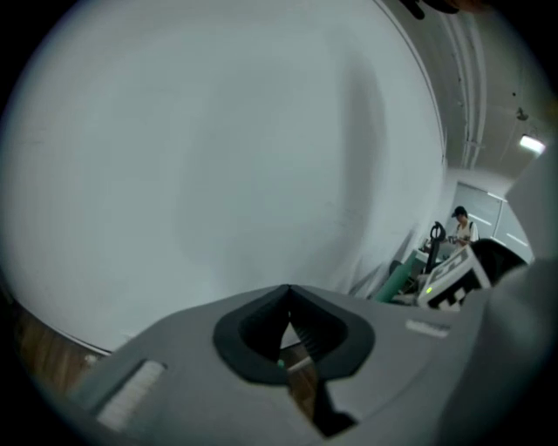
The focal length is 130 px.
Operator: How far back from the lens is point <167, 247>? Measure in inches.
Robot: 7.7 in
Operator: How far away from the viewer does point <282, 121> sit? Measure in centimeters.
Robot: 19.9 cm
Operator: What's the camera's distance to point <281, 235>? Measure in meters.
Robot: 0.294 m
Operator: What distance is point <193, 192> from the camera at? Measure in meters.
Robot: 0.185 m
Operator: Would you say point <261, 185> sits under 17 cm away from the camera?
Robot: No
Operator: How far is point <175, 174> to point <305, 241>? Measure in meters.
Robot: 0.309 m
